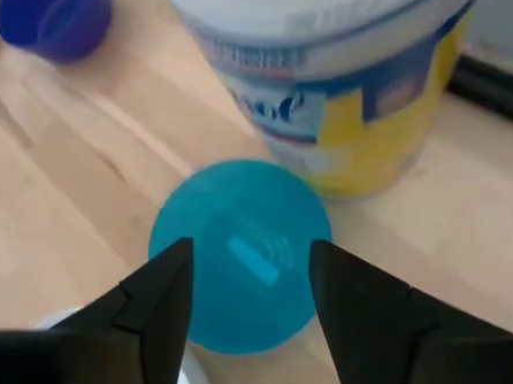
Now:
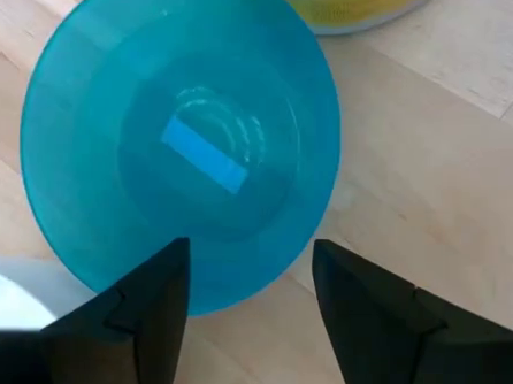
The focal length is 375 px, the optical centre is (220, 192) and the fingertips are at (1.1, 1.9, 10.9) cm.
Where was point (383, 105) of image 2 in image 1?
[364, 241]
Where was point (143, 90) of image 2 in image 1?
[215, 216]
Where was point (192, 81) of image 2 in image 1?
[245, 214]
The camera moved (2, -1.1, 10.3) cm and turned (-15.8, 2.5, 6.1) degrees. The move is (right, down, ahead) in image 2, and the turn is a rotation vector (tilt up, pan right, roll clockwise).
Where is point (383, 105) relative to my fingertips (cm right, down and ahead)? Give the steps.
Match in image 1: (364, 241)
Lens distortion: small
With the camera's turn undone = (364, 241) rotated by (15.8, -2.5, -6.1) degrees = (345, 122)
Disparity in x = 345 - 383 = -38 px
Pixels from centre = 345 - 220 = 125 px
Depth = (focal length * move right - pixels from centre * move ahead) / disparity = (375 * 2 - 125 * 10.3) / (-38) = (750 - 1287.5) / (-38) = -537.5 / (-38) = 14.1 cm
Right of the camera = (x - centre x) * depth / focal length = (383 - 220) * 14.1 / 375 = 6.1 cm
Down from the camera = (y - centre y) * depth / focal length = (105 - 192) * 14.1 / 375 = -3.3 cm
From the fingertips = (right, down, depth) - fingertips = (6.1, -3.3, 14.1) - (1.1, 1.9, 10.9) = (5.0, -5.2, 3.2) cm
If I closed now, would that point be between the fingertips? no
